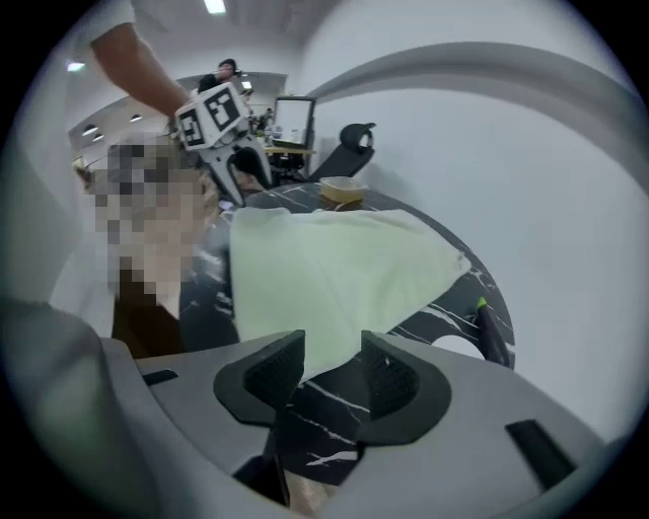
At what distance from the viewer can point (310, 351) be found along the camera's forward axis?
0.154 m

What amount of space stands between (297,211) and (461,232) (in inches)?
26.37

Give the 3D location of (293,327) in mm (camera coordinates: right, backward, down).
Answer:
(-44, -169, 84)

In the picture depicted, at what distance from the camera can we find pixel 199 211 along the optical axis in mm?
1475

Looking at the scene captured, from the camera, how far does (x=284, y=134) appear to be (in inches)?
45.03

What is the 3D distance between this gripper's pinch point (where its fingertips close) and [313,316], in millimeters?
82

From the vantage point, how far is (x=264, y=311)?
0.176 meters

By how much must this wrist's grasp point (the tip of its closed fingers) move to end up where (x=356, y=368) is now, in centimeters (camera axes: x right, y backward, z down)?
(3.6, -4.4, 7.4)

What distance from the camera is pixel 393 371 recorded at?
68 millimetres

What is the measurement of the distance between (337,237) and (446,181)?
0.648 meters

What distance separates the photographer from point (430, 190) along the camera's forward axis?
650 millimetres

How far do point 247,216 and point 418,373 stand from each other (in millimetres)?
379

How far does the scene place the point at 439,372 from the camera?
50 mm

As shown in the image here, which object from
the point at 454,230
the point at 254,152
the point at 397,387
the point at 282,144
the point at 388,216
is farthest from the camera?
the point at 282,144

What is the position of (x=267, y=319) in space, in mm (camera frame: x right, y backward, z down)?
(-77, -169, 76)

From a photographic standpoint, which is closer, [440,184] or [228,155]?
[228,155]

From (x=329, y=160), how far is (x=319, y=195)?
0.640 m

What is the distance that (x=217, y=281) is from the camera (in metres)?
0.196

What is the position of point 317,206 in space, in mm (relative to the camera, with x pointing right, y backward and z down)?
(-36, -424, -146)

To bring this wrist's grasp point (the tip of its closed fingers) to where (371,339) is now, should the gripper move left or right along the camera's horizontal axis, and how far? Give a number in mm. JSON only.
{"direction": "right", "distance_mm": 34}

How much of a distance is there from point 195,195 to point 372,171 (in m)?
2.473

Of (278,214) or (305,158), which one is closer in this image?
(278,214)

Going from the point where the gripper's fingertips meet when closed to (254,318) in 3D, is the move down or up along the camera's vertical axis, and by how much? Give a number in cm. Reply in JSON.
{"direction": "down", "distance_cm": 2.2}

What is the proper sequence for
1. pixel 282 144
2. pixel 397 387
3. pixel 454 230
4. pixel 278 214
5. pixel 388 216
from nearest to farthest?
1. pixel 397 387
2. pixel 278 214
3. pixel 388 216
4. pixel 454 230
5. pixel 282 144

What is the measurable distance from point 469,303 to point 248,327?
400mm

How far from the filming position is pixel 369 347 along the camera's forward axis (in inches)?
3.63

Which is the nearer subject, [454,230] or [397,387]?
[397,387]
